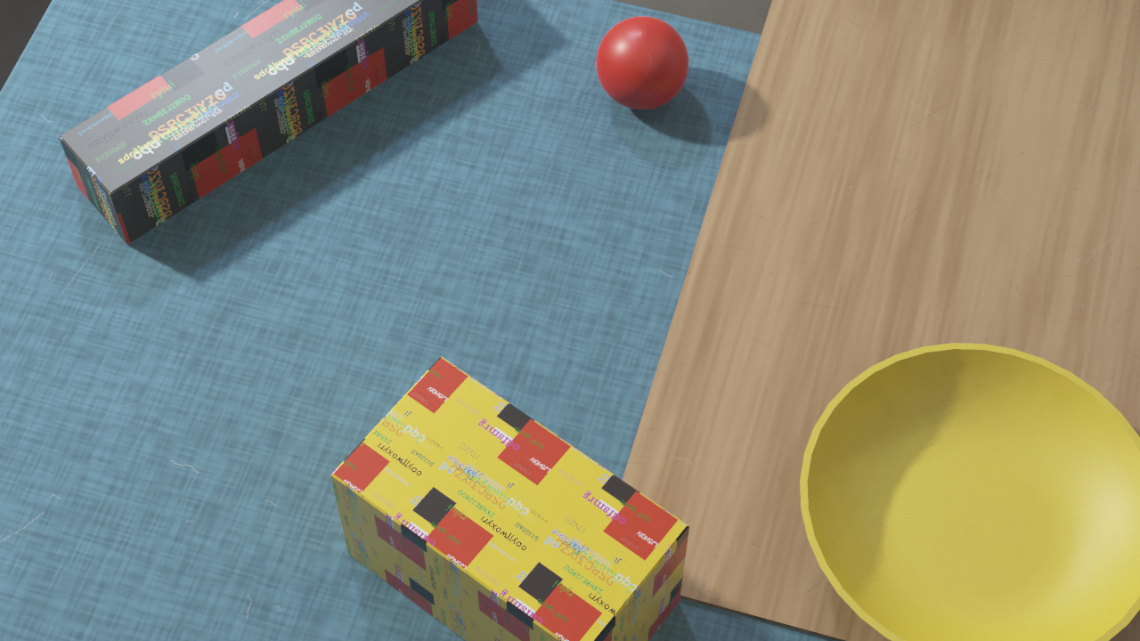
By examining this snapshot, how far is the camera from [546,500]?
0.723 m

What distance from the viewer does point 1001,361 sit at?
31.87 inches

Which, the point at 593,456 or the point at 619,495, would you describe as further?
the point at 593,456

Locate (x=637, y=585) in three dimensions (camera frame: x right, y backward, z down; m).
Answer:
(0.025, -0.706, 0.097)

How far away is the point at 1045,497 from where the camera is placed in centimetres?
80.0

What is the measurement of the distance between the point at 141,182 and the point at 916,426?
1.156 ft

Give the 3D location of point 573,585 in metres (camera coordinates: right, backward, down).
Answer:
(0.001, -0.706, 0.097)

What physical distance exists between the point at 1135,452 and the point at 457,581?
0.284 meters

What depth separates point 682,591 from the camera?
0.781m

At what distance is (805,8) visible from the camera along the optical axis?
37.03 inches

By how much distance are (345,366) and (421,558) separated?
0.442 feet

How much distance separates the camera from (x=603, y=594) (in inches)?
27.71

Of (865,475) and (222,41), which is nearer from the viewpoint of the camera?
(865,475)

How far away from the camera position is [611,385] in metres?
0.834

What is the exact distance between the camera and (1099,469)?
796 mm

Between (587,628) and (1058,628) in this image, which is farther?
(1058,628)

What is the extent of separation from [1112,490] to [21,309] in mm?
476
